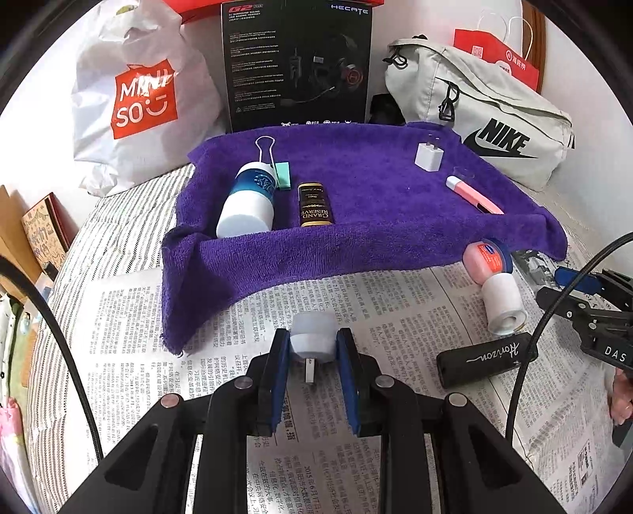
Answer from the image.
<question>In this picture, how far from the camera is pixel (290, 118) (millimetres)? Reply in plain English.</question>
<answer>Roughly 306 millimeters.</answer>
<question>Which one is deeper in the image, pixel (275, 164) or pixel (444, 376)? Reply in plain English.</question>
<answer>Pixel (275, 164) is farther.</answer>
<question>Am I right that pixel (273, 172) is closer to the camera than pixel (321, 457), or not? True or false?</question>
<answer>False</answer>
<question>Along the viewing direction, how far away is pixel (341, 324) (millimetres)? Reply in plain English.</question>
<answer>Somewhere near 134 millimeters.</answer>
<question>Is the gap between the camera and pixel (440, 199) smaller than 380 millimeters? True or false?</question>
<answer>True</answer>
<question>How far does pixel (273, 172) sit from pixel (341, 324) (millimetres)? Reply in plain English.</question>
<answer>roughly 132 millimeters</answer>
